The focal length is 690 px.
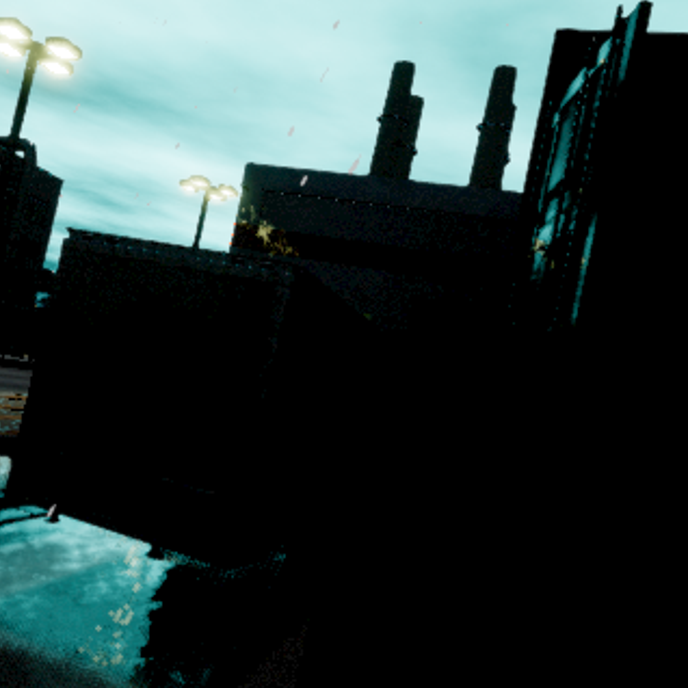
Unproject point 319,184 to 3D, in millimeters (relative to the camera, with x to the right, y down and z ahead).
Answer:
(-1160, -6141, 26778)

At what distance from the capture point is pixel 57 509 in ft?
21.7

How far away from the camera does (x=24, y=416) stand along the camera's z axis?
6854 mm

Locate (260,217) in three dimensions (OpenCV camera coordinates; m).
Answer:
(-3.51, -5.05, 27.37)

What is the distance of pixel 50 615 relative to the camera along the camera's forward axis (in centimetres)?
714

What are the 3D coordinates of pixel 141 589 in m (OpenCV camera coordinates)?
(-2.65, 3.15, 8.63)

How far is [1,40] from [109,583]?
1509cm

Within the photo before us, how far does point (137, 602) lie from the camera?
8152 mm

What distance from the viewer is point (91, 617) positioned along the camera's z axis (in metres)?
7.37

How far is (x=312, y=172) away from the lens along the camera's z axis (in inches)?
1059

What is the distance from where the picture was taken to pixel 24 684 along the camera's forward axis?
18.5 feet

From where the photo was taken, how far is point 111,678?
6.15m

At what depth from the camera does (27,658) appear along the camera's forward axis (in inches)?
239
